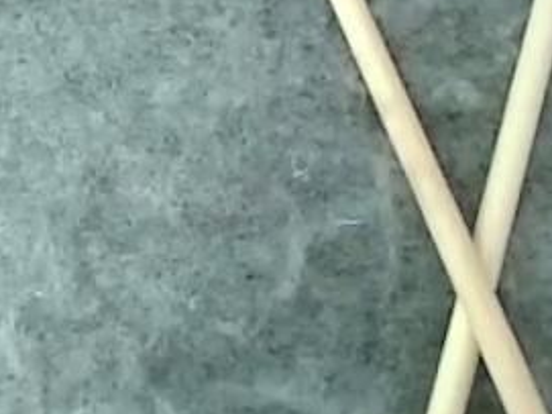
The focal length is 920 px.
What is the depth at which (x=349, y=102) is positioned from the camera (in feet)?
0.587

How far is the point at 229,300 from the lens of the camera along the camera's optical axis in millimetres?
168

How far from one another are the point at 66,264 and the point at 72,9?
52 mm

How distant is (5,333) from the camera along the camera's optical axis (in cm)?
16.6

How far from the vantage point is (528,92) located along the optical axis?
177 millimetres

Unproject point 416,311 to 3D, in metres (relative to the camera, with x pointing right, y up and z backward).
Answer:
(0.025, -0.019, -0.168)

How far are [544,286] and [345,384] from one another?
3.9cm

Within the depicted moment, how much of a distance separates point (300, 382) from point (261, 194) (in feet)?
0.117

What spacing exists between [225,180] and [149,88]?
0.024 metres

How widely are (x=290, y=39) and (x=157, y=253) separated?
4.8cm

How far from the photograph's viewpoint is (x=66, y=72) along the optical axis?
18.1cm

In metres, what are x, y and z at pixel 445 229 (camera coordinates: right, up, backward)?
(0.029, -0.004, -0.168)

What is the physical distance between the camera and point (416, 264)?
6.70 inches

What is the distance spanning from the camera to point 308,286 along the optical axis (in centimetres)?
16.9

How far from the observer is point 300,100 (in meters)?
0.179

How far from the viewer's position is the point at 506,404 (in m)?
0.160

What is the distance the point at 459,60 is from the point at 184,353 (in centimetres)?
7.4

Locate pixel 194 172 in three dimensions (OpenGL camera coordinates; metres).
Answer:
(-0.015, 0.007, -0.175)
